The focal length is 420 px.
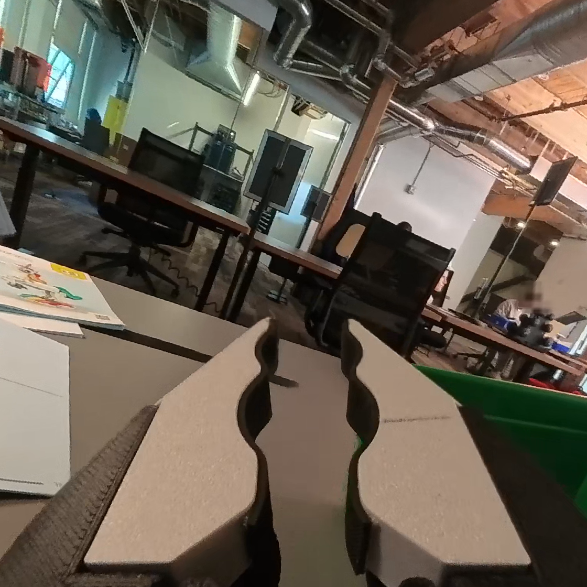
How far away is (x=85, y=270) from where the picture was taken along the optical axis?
9.612ft

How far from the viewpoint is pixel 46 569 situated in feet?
0.192

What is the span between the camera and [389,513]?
65 millimetres

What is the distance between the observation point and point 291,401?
403mm

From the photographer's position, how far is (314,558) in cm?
20.6

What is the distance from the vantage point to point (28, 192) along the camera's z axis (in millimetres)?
2415

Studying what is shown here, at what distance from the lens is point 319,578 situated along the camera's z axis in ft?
0.630

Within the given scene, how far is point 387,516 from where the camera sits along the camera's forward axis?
2.53 inches

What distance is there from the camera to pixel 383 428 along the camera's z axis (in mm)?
84
